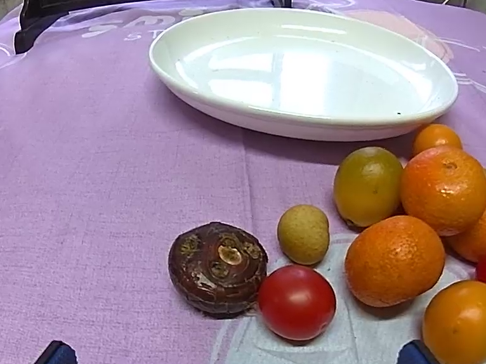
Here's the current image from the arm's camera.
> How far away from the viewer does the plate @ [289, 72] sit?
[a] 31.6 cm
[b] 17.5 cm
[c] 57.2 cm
[a] 31.6 cm
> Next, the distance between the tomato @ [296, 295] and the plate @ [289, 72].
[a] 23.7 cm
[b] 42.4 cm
[a] 23.7 cm
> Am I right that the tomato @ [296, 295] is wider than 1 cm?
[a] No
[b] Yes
[b] Yes
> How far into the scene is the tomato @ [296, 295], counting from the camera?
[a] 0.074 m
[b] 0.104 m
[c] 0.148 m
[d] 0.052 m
[c] 0.148 m
